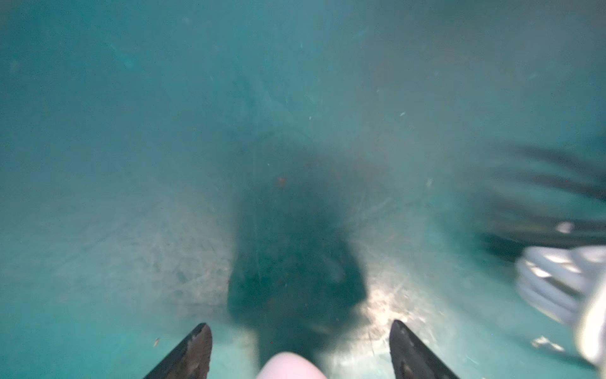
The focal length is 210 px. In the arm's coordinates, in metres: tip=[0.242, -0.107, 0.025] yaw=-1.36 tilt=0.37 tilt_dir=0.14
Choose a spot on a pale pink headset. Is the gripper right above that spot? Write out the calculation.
Pale pink headset: at (291, 365)
Spot straight below the gripper: (298, 306)
Error right in the image ≈ -0.004 m
Error up in the image ≈ -0.029 m
Image right, in the arm's axes = (cos(yaw), sin(yaw)) = (cos(-1.36), sin(-1.36)) = (0.209, -0.978)
Image up, in the arm's axes = (-sin(yaw), cos(yaw)) = (0.978, 0.209)
Move = error right · image right + error up · image up = -0.004 · (0.209, -0.978) + (-0.029) · (0.978, 0.209) = (-0.029, -0.002) m
Goal = tip + move = (0.242, -0.107) + (-0.029, -0.002) = (0.213, -0.109) m
Distance to move = √((-0.029)² + (-0.002)²) = 0.029 m
Lined up (within 0.02 m)? 0.029 ≥ 0.02, so no
